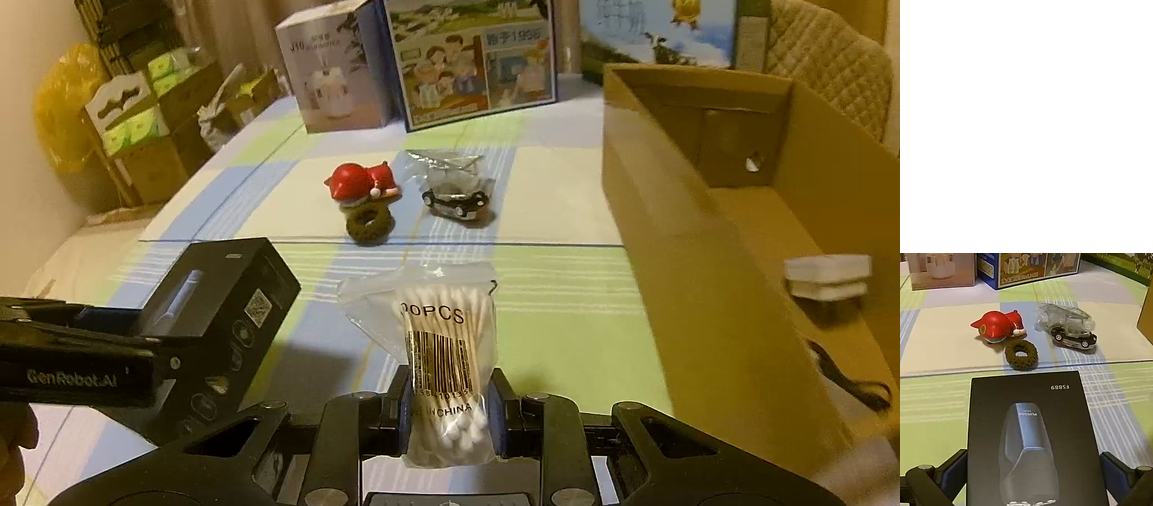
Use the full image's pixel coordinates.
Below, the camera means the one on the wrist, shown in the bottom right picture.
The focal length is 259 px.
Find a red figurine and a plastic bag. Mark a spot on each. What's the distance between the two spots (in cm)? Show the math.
Red figurine: pixel (999, 329), depth ≈ 33.4 cm
Plastic bag: pixel (1070, 329), depth ≈ 34.7 cm
Difference across the image ≈ 9.6 cm
Depth difference = 34.7 - 33.4 = 1.3 cm
Total distance = √(difference across the image² + depth difference²) = √(9.6² + 1.3²) = 9.7 cm
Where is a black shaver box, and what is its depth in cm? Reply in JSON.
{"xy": [1034, 443], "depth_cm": 13.3}
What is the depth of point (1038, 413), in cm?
15.3
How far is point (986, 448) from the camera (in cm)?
13.8
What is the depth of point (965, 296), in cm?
44.8
